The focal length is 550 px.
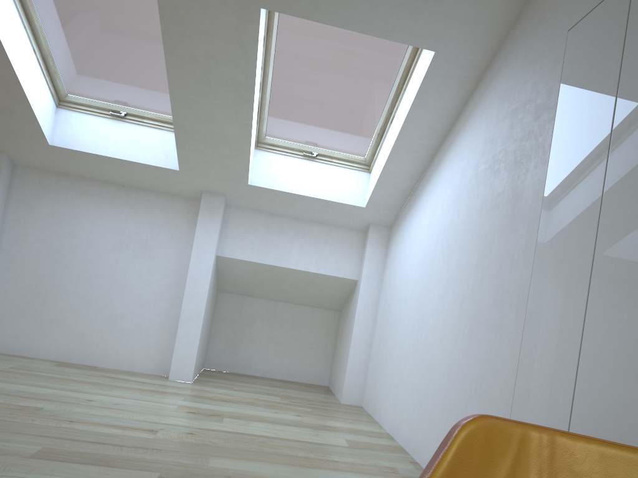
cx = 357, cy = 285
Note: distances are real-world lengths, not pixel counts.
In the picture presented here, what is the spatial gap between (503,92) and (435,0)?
62cm

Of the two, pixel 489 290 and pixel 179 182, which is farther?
pixel 179 182

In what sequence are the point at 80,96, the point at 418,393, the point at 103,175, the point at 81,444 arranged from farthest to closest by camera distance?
the point at 103,175 → the point at 80,96 → the point at 418,393 → the point at 81,444

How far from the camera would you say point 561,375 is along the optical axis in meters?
2.04

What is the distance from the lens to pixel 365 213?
16.7ft

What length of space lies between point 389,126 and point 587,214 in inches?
104

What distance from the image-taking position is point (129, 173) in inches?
191

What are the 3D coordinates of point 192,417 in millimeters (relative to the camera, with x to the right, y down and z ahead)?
(-1078, 870, 3612)

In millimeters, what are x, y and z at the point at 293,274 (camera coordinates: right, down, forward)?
(-626, -98, 5397)

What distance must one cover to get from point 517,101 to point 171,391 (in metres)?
3.30

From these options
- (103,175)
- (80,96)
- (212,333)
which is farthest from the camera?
(212,333)

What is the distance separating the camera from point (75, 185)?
16.3 feet

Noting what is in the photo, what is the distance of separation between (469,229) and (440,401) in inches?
40.3

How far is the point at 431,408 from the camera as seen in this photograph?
335cm

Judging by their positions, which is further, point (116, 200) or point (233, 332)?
point (233, 332)

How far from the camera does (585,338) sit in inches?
76.3

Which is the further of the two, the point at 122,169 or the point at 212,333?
the point at 212,333

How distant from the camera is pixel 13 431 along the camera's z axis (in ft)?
8.94

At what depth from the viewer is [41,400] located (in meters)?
3.42

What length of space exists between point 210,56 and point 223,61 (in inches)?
3.3

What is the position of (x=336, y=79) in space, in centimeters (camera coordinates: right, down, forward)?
(-16, -154, 413)

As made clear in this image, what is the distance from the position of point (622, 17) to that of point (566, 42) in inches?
16.9

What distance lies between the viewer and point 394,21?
317 cm
